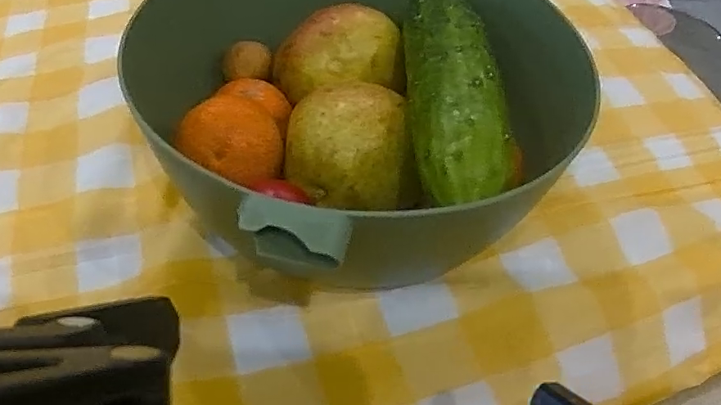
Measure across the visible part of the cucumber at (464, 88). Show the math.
Physical size ~ 3.7 cm
Opposite edges: (406, 103), (501, 79)
Apparent size = sqrt((501 - 406)**2 + (103 - 79)**2) = 98 px
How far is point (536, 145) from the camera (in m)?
0.262
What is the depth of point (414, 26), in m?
0.256
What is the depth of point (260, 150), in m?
0.238
